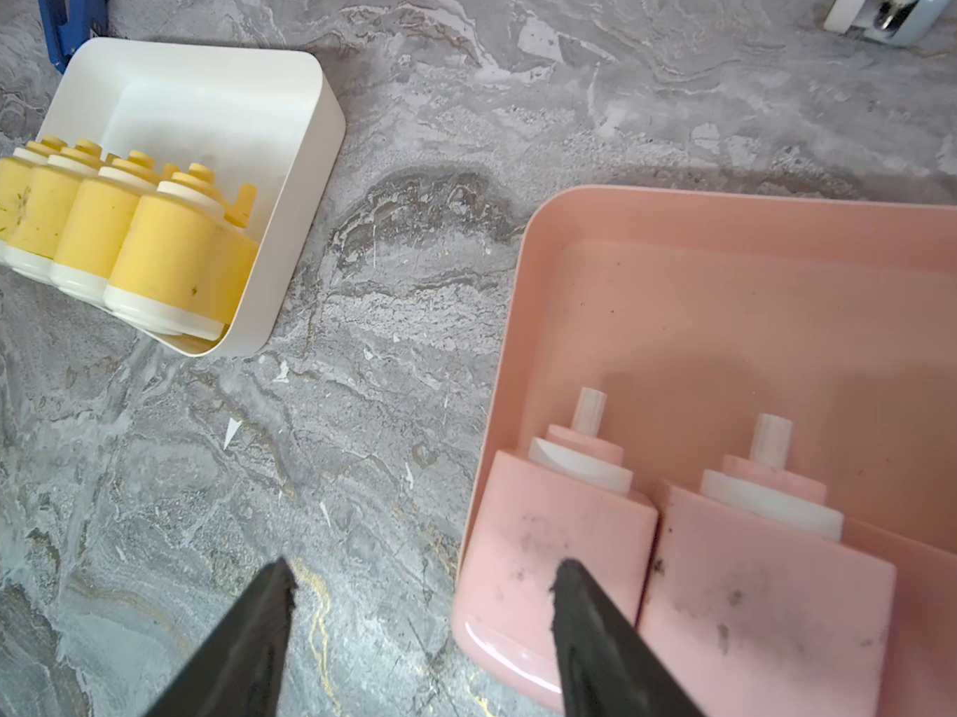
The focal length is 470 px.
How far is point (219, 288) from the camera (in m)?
0.262
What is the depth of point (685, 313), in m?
0.218
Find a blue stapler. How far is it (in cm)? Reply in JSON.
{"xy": [75, 20], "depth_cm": 43.0}
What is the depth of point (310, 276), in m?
0.303
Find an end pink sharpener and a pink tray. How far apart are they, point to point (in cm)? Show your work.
End pink sharpener: at (560, 507), depth ≈ 14.7 cm
Pink tray: at (925, 330), depth ≈ 18.6 cm
Gap in the image plane ≈ 16.4 cm
Depth gap = 18.6 - 14.7 = 3.9 cm
Total distance = sqrt(gap in the image plane^2 + depth gap^2) = sqrt(16.4^2 + 3.9^2) = 16.9 cm
